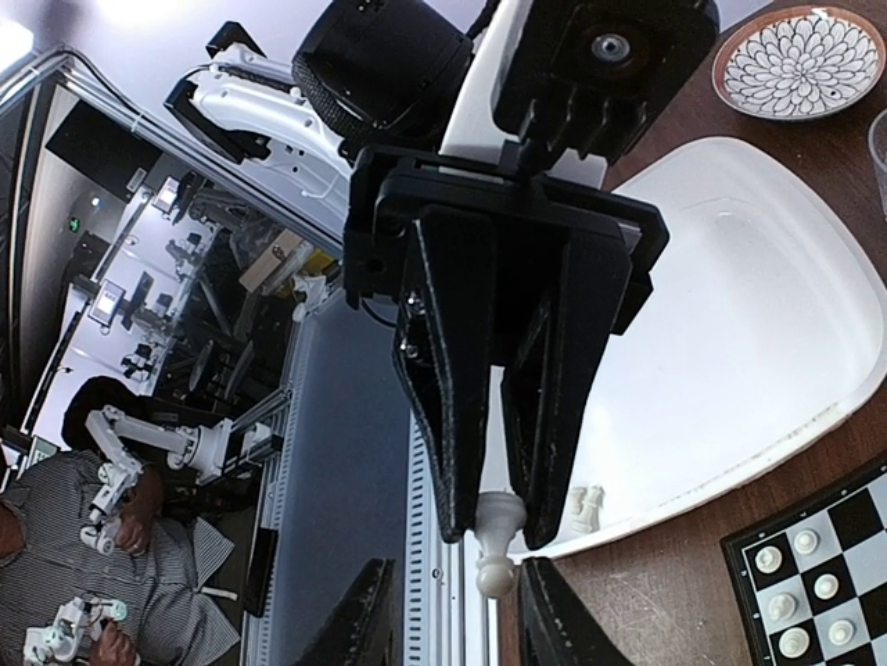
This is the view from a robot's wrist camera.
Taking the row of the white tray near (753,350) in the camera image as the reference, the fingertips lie below it.
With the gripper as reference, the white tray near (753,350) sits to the right.
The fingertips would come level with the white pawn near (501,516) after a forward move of 0.013 meters.
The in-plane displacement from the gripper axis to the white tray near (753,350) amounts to 0.238 meters right and 0.057 meters down.
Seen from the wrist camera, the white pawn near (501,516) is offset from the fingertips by 0.010 meters right.
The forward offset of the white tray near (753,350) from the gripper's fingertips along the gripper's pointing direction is 0.226 meters.
